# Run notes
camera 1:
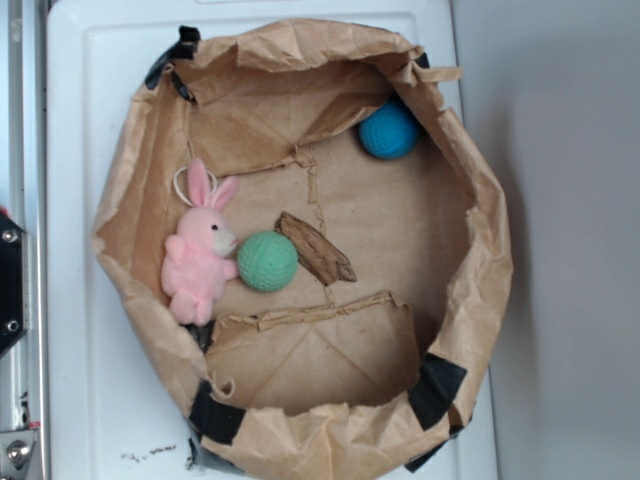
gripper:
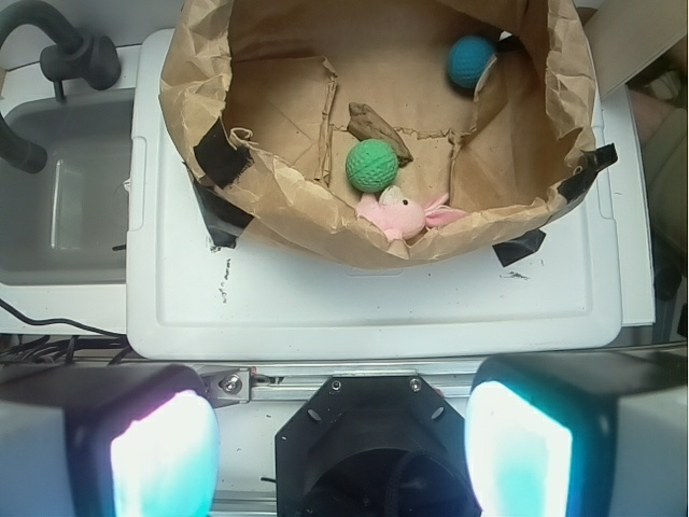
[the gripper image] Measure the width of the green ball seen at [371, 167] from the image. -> approx. 3.8 centimeters
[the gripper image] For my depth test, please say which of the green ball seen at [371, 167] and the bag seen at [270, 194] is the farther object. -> the green ball
